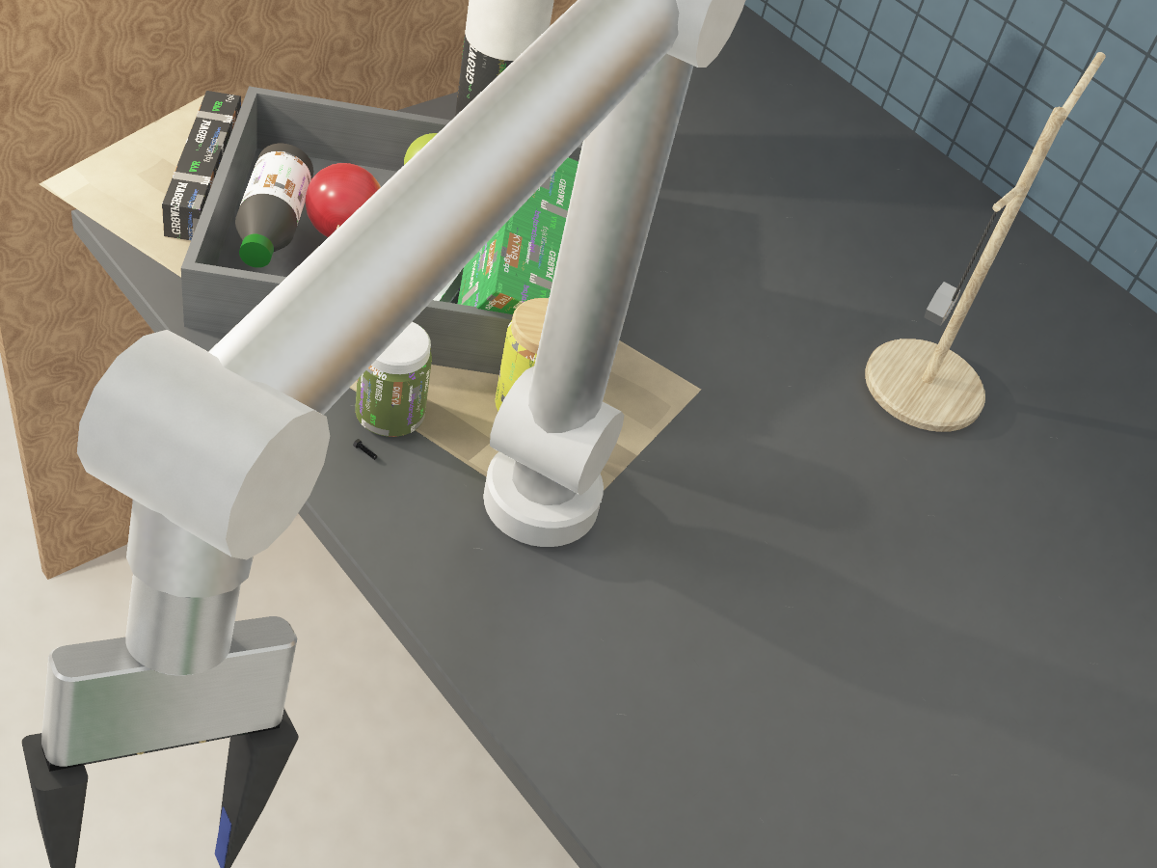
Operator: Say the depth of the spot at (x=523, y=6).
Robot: 1.4 m
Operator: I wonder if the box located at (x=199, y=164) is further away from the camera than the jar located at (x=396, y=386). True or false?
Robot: True
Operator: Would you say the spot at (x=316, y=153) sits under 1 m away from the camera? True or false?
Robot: False
